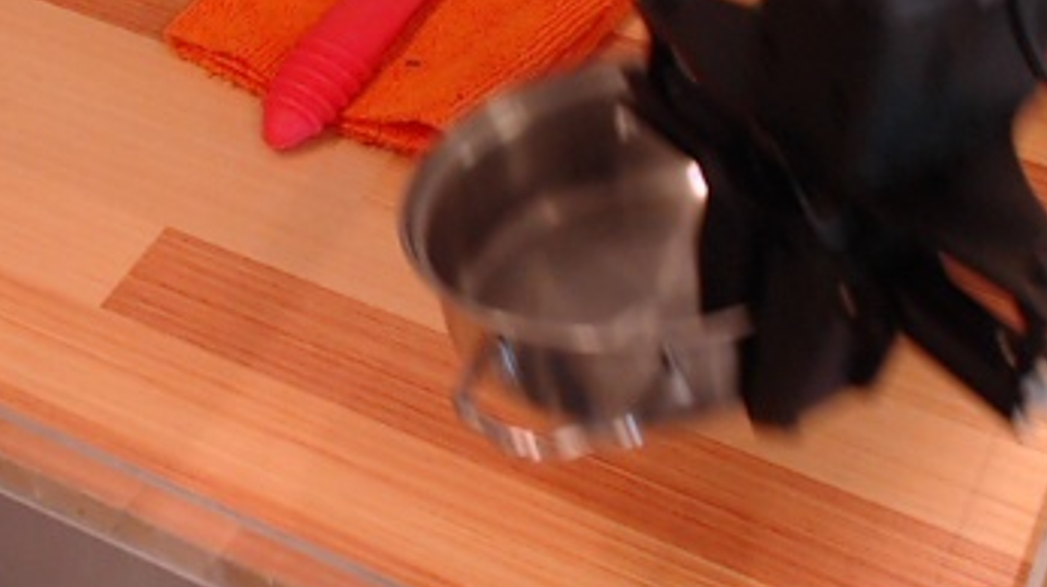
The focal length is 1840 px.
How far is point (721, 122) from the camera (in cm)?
34.1
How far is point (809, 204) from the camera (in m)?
0.324
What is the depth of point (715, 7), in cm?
33.8
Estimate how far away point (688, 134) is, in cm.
34.7
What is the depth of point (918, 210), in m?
0.296
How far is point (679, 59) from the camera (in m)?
0.356
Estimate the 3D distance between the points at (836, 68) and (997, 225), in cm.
3.6
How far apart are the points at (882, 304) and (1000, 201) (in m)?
0.029
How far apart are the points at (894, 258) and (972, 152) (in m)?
0.022
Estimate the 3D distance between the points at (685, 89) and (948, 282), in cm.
6.5
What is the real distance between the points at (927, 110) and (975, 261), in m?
0.030
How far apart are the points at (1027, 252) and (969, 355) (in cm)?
2.1
